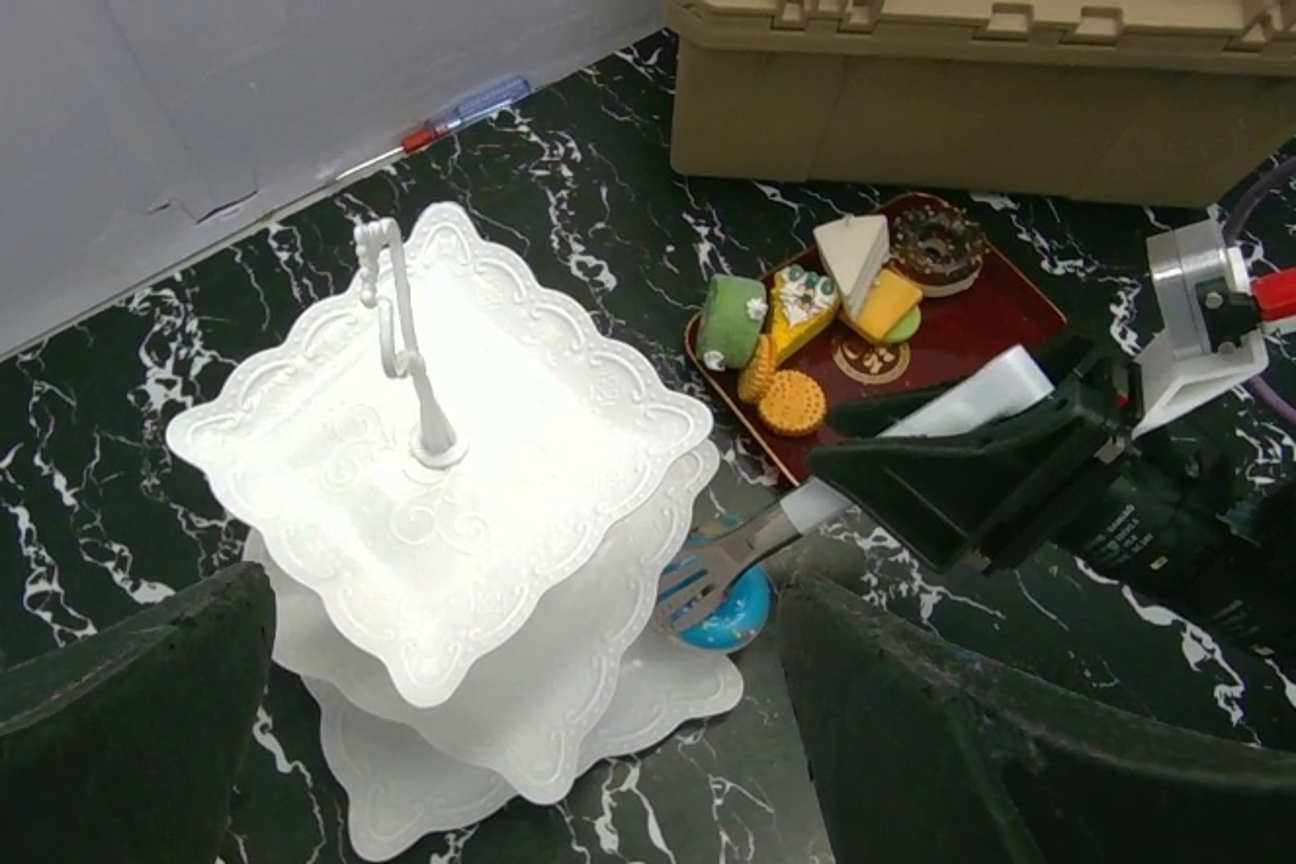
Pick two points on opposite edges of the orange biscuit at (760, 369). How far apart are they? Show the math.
Actual size: about 4.1 cm
Edge pixels: (743, 401), (773, 346)
Size in the image = sqrt((773 - 743)^2 + (401 - 346)^2) = 63 px
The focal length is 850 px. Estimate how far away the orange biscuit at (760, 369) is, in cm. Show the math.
Distance = focal length * actual size / size in the image = 850 * 4.1 / 63 = 55.3 cm
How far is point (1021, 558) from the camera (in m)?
0.371
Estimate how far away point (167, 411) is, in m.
0.615
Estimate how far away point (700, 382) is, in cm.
60.4
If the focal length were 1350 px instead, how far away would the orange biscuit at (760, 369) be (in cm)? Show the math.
Distance = focal length * actual size / size in the image = 1350 * 4.1 / 63 = 87.9 cm
